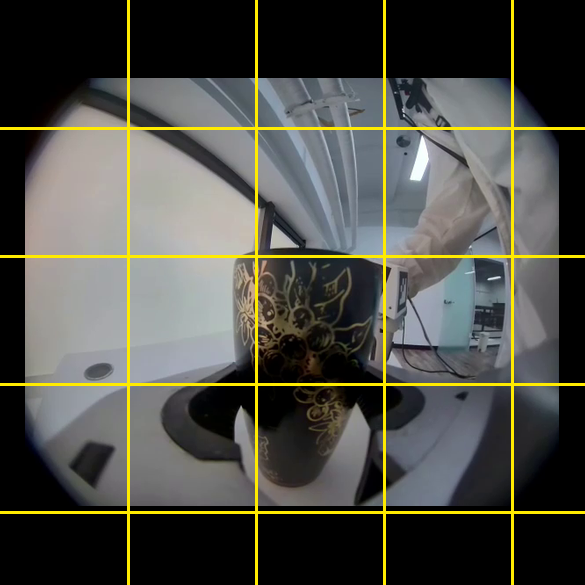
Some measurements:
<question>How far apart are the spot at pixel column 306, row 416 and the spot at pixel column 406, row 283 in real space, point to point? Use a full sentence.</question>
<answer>The spot at pixel column 306, row 416 and the spot at pixel column 406, row 283 are 0.18 metres apart.</answer>
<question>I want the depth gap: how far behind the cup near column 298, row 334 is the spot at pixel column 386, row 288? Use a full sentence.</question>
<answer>The offset in depth of the spot at pixel column 386, row 288 relative to the cup near column 298, row 334 is 0.06 metres.</answer>
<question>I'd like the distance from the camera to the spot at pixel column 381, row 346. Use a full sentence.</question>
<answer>In this image, the depth of the spot at pixel column 381, row 346 is roughly 0.16 metres.</answer>
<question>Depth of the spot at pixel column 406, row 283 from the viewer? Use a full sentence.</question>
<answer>The range from the camera to the spot at pixel column 406, row 283 is 0.14 metres.</answer>
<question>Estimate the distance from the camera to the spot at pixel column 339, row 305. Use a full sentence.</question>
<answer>The spot at pixel column 339, row 305 appears at a camera distance of 0.07 metres.</answer>
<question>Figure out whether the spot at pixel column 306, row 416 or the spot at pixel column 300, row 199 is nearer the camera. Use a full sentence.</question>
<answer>Checking the spot at pixel column 300, row 199 against the spot at pixel column 306, row 416, the one with less depth is the spot at pixel column 306, row 416.</answer>
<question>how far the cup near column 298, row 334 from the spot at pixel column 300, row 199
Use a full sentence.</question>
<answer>Between the cup near column 298, row 334 and the spot at pixel column 300, row 199, the distance is 1.56 metres.</answer>
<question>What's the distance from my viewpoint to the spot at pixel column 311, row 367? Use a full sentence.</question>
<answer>Along the camera's viewing axis, the spot at pixel column 311, row 367 is 0.07 metres out.</answer>
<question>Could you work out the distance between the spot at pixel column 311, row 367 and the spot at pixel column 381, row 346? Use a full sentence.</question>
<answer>A straight line from the spot at pixel column 311, row 367 to the spot at pixel column 381, row 346 would be 0.15 metres long.</answer>
